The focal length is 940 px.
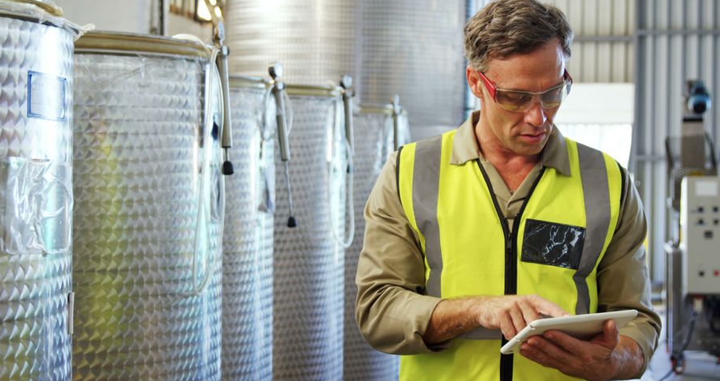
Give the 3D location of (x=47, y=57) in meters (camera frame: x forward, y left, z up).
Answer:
(2.02, 0.68, 0.29)

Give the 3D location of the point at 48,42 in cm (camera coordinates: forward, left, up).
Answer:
(202, 68, 32)

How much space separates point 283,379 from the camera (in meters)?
4.28

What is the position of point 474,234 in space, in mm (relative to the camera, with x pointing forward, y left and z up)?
(1899, -230, -89)

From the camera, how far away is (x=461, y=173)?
1970 millimetres

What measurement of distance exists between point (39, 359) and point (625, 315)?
127 centimetres

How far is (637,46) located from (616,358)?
12.5 metres

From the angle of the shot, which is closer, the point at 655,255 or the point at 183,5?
the point at 183,5

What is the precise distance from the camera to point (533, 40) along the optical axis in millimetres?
1828

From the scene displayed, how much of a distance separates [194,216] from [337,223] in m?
1.81

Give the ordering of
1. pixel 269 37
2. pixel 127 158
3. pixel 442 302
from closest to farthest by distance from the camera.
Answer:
pixel 442 302
pixel 127 158
pixel 269 37

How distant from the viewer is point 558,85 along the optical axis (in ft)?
6.10

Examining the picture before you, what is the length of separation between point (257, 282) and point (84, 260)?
1.20m

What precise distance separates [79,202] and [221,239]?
51 cm

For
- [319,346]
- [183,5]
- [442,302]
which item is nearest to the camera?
[442,302]

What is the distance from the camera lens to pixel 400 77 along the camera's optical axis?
5696mm

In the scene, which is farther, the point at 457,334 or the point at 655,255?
the point at 655,255

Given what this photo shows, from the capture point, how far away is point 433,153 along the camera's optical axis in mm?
2018

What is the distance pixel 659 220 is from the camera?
13.2 meters

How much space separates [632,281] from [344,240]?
3.03 metres

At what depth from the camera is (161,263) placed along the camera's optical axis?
2706mm

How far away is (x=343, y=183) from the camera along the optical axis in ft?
14.9

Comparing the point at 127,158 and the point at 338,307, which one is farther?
the point at 338,307
